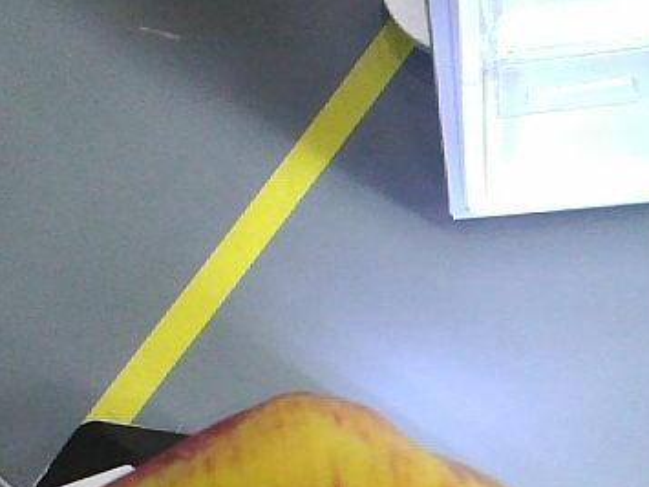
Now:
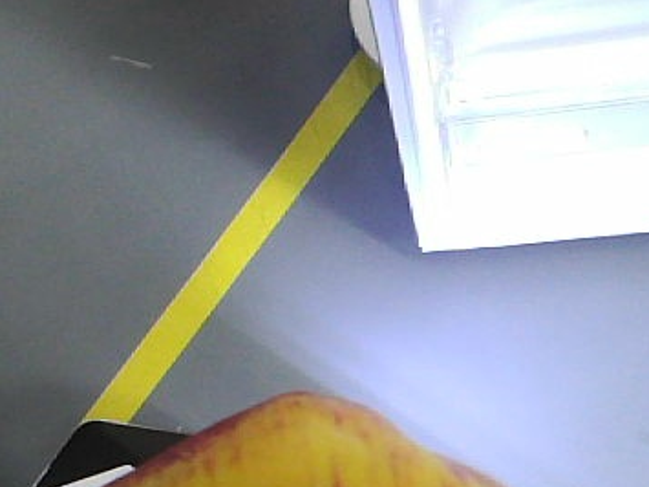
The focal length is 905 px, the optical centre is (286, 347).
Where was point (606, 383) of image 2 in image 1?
[636, 351]
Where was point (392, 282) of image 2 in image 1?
[421, 251]
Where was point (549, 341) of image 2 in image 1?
[579, 309]
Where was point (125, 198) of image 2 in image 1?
[153, 168]
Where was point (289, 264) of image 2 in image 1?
[318, 233]
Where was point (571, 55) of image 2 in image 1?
[622, 4]
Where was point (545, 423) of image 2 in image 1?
[575, 391]
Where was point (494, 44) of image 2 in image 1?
out of view
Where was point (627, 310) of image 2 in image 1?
out of view
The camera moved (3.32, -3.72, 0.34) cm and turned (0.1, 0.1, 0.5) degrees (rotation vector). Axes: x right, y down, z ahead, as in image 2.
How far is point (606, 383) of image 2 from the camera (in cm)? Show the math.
In image 1: (636, 351)
Lens distortion: small
Corrected for the turn = (636, 351) rotated by (-0.1, -0.1, -0.5) degrees = (634, 350)
Parallax in y = 350 − 383 = -33 px
Pixels from centre = 350 − 347 = 3 px
Depth = (focal length × move down − pixels from centre × move ahead) ÷ parallax = (905 × (-3.72) − 3 × 0.34) ÷ (-33) = (-3366.6 − 1.02) ÷ (-33) = -3367.62 ÷ (-33) = 102.0 cm
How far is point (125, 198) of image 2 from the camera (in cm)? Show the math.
In image 1: (153, 168)
Lens distortion: small
Corrected for the turn = (153, 168) rotated by (-0.1, -0.1, -0.5) degrees = (150, 171)
Parallax in y = 171 − 198 = -27 px
Pixels from centre = 171 − 347 = -176 px
Depth = (focal length × move down − pixels from centre × move ahead) ÷ parallax = (905 × (-3.72) − (-176) × 0.34) ÷ (-27) = (-3366.6 − (-59.84)) ÷ (-27) = -3306.76 ÷ (-27) = 122.5 cm
